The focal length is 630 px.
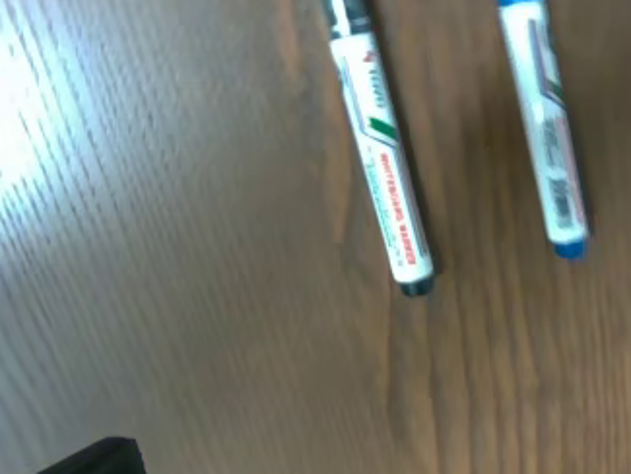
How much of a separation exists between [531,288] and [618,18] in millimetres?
115

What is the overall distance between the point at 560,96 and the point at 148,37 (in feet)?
0.48

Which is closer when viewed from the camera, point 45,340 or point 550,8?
point 550,8

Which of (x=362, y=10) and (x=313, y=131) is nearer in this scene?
(x=362, y=10)

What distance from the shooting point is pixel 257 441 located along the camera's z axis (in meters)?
0.28

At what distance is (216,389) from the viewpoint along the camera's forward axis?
0.27 meters

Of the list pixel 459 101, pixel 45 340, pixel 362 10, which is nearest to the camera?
pixel 362 10

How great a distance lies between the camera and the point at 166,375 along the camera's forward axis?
0.27 meters

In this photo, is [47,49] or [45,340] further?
[45,340]

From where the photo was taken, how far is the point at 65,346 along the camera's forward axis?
0.857ft

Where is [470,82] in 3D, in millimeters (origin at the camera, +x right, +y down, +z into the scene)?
(60, -59, 236)

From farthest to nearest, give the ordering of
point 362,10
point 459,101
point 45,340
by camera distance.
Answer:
point 45,340, point 459,101, point 362,10

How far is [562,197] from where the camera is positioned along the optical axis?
0.23 m

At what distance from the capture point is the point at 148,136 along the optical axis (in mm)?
239

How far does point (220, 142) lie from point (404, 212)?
72 mm

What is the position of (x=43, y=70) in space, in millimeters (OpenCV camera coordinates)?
(-89, -56, 232)

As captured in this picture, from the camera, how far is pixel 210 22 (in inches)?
8.99

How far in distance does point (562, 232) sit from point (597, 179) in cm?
3.1

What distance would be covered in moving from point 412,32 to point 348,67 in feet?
0.10

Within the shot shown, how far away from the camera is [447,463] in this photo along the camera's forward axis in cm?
28.5

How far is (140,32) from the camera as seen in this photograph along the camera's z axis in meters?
0.23

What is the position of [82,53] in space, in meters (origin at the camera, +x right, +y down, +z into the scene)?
(-0.076, -0.062, 0.231)

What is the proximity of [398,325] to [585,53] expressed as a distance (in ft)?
0.44
